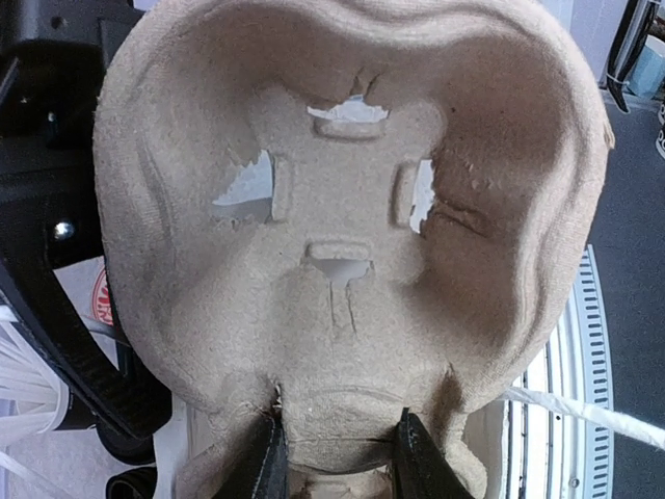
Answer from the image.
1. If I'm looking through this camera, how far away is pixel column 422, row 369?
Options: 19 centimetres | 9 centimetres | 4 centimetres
9 centimetres
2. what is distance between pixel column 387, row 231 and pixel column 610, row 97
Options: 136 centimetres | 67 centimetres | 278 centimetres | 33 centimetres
67 centimetres
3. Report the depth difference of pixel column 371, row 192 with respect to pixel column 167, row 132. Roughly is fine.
4 centimetres
